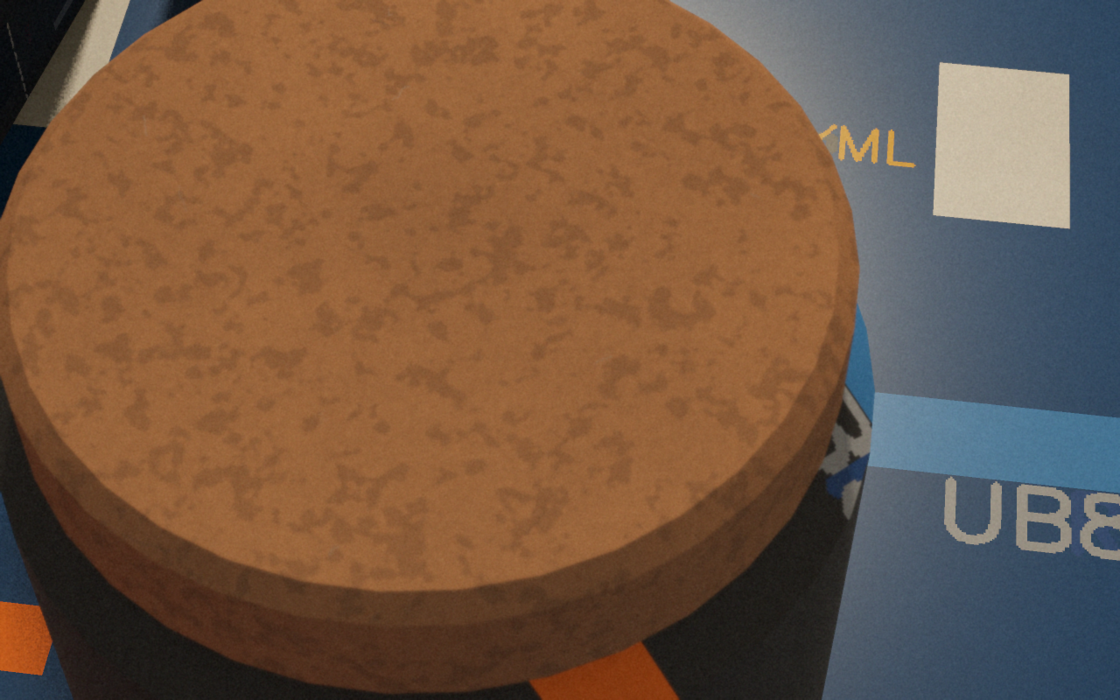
(1) Distance of point <27, 448> relative to point <532, 492> (mm)? A rough figure will do.
Solution: 44
(2) Quick one: depth of point <822, 526> (mm)? A rough figure will do.
Solution: 202
(3) How far does the camera sit from point <52, 524> (mm)? A rough figure will do.
Solution: 200
(4) How far off is point <52, 524> from point <822, 526> (mm)? A rough figure will do.
Solution: 68
(5) Work out how far point <838, 559> is from the camera's viewpoint. Use mm. A rough figure will do.
Solution: 208
(6) Depth estimate for point <27, 448>, please. Use mm. A rough figure will do.
Solution: 192
